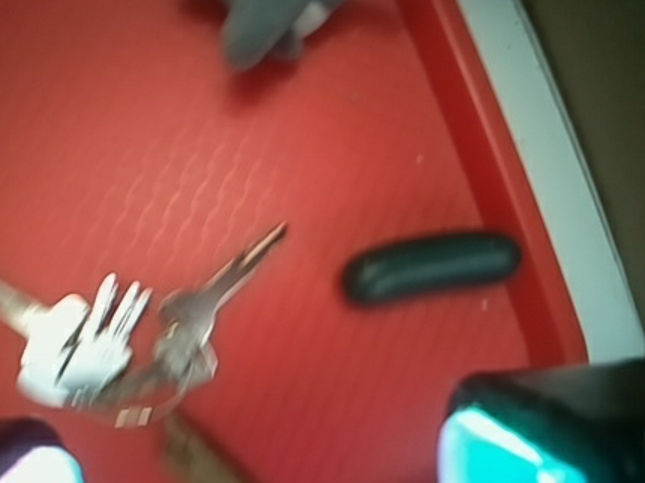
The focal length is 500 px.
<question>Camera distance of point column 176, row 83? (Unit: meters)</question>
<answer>0.198 m, roughly.</answer>
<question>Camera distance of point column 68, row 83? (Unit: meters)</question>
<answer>0.190 m, roughly.</answer>
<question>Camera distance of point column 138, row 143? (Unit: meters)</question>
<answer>0.193 m, roughly.</answer>
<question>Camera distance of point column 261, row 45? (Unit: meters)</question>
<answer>0.168 m, roughly.</answer>
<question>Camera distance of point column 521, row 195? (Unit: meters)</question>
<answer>0.206 m, roughly.</answer>
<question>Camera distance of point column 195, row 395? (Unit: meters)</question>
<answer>0.190 m, roughly.</answer>
